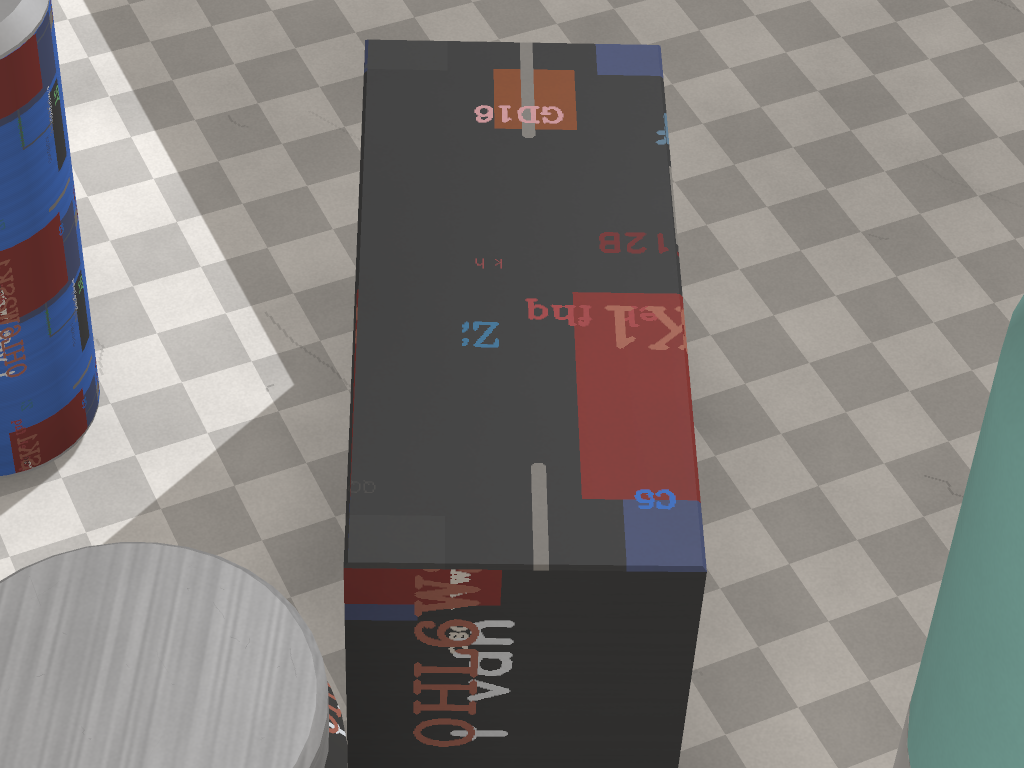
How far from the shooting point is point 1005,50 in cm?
73.6

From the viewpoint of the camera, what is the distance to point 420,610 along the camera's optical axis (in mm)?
481

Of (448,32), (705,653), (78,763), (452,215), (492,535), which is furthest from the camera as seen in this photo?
(448,32)

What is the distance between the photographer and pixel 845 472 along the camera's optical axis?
0.618m

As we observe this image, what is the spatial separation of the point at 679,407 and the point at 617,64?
10.9cm

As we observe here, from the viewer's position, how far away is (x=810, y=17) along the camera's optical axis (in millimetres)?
743

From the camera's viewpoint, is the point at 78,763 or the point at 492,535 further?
the point at 492,535

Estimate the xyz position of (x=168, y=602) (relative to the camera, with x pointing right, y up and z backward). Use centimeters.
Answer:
(-6.3, -4.0, -45.6)

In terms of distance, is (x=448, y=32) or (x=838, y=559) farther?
(x=448, y=32)

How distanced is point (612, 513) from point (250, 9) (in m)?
0.305

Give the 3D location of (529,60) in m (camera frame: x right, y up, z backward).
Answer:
(0.004, 0.075, -0.575)

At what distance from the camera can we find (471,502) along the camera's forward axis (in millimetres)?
482

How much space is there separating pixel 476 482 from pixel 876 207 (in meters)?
0.238

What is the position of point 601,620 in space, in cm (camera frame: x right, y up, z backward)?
(1.7, -4.6, -48.4)

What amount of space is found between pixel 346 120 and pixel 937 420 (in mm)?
191

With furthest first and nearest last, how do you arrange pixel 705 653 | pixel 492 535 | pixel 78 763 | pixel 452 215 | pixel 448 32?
pixel 448 32, pixel 705 653, pixel 452 215, pixel 492 535, pixel 78 763

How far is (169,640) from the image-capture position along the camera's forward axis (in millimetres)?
450

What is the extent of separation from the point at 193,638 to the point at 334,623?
131 mm

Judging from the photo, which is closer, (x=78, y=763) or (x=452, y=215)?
(x=78, y=763)

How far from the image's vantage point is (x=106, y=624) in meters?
0.452

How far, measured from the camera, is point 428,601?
0.479 meters

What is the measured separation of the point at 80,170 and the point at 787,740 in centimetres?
26.0

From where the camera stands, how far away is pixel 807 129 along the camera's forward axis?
70.8 centimetres
